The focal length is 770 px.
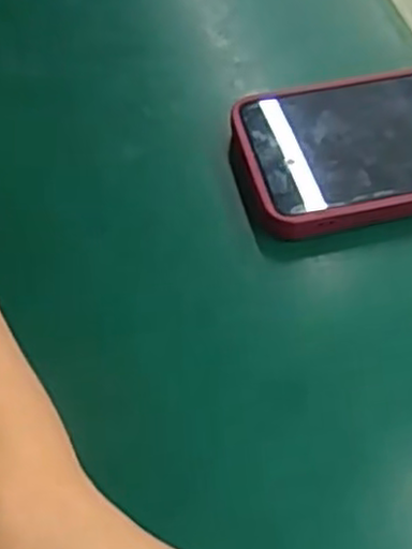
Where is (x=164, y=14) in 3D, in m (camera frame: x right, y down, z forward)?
(-0.021, -0.141, 0.427)

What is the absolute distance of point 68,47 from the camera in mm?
416

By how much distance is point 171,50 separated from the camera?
1.356 ft

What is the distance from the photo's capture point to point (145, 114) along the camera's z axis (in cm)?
38.7

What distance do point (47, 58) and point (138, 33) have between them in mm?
50

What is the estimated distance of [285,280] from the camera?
0.351 m

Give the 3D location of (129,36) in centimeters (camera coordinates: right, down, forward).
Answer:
(-4.0, -12.6, 42.0)

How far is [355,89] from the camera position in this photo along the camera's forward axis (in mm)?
372

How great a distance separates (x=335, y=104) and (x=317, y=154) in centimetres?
3.2

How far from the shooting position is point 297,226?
0.332m

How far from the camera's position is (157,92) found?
0.396 metres

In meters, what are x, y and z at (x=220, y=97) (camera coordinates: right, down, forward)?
(0.008, -0.089, 0.391)

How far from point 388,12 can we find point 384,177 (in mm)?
133

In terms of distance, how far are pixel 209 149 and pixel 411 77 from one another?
0.348 feet

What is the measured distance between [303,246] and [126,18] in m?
0.171

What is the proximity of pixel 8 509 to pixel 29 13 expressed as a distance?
0.311 m

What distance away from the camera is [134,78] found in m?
0.403

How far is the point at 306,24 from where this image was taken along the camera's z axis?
427 millimetres
